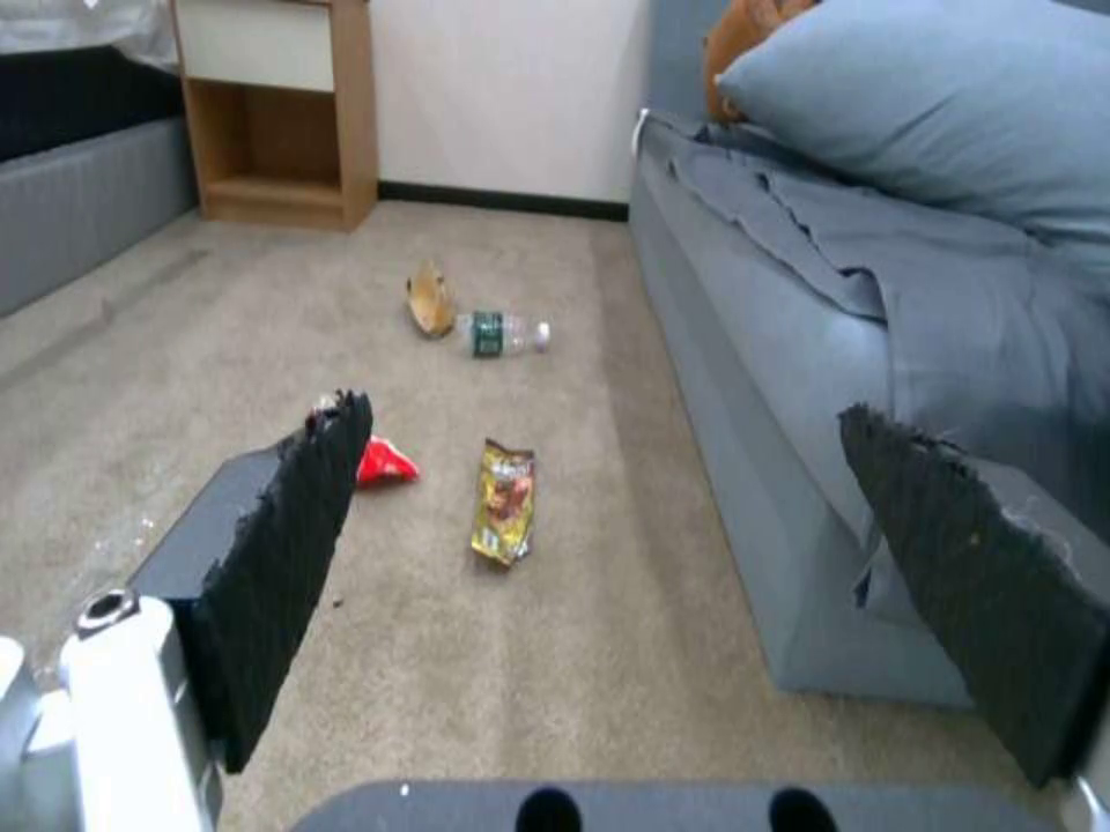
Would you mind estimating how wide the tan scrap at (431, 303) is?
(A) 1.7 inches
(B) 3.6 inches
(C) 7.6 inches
(B)
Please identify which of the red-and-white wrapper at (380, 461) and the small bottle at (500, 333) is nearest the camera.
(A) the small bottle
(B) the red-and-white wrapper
(B)
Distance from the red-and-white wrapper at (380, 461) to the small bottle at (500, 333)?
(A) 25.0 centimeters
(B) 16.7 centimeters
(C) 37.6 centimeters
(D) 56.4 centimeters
(C)
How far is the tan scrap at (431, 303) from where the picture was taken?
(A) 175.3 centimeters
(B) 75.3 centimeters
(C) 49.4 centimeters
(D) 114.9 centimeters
(D)
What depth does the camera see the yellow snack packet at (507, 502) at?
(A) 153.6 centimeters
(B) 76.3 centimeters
(B)
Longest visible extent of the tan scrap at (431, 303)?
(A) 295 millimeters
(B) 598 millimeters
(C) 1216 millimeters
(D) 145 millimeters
(D)
